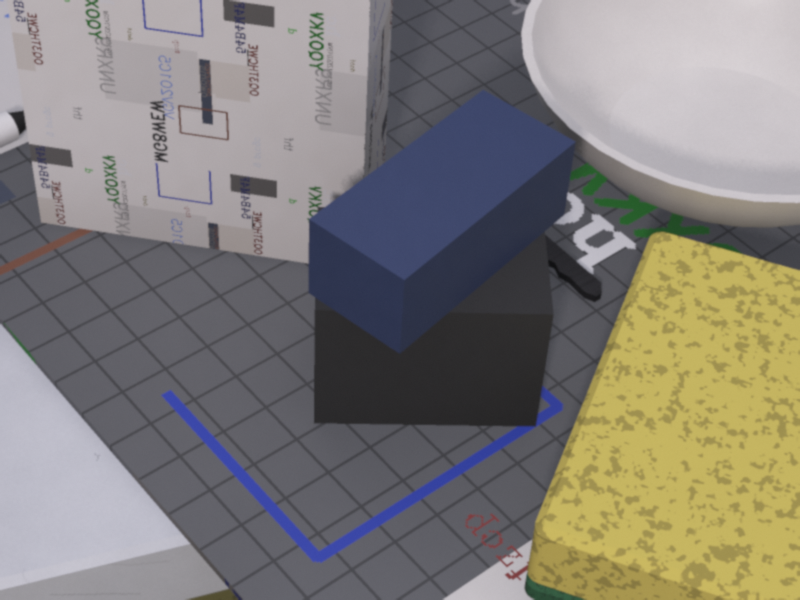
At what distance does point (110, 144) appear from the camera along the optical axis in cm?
45.3

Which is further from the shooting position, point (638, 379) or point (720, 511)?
point (638, 379)

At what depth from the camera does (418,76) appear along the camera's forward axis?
1.752 feet

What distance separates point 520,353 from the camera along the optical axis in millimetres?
415

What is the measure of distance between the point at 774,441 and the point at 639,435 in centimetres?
3.2

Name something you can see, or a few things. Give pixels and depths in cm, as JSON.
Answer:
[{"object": "block", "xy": [438, 219], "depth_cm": 39.0}]

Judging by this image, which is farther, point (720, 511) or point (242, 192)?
point (242, 192)

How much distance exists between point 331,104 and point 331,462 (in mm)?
92

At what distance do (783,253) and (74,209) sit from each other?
20.4 centimetres

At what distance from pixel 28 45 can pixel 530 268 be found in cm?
14.2

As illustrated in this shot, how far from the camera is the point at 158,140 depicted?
1.471 ft

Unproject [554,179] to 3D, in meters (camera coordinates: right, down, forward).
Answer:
(0.038, -0.030, 0.413)

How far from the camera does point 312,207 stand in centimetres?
45.6

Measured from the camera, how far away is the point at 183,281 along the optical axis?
1.530 ft

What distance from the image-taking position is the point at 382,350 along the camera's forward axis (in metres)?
0.413

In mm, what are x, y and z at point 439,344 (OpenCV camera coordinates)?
(10, 11, 412)

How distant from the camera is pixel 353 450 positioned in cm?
42.7

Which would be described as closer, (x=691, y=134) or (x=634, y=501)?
(x=634, y=501)
